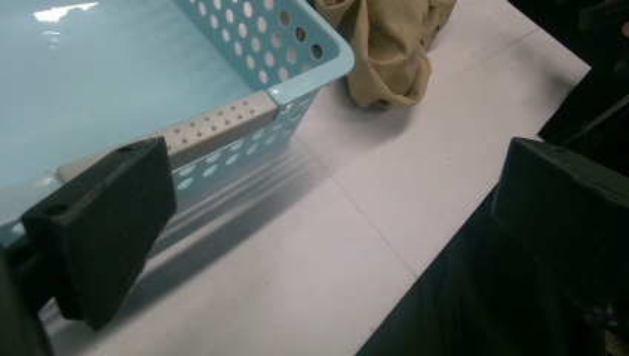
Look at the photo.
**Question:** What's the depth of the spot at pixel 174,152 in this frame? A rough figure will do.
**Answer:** Approx. 11 cm

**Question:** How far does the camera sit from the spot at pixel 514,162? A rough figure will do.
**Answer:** Approx. 8 cm

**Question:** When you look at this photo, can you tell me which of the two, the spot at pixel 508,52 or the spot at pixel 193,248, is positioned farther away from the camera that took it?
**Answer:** The spot at pixel 508,52

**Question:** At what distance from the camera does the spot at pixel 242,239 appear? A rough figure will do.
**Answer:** Approx. 19 cm

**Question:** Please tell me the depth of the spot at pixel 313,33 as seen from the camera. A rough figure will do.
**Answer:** Approx. 18 cm

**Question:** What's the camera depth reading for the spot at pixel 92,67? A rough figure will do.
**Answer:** Approx. 21 cm

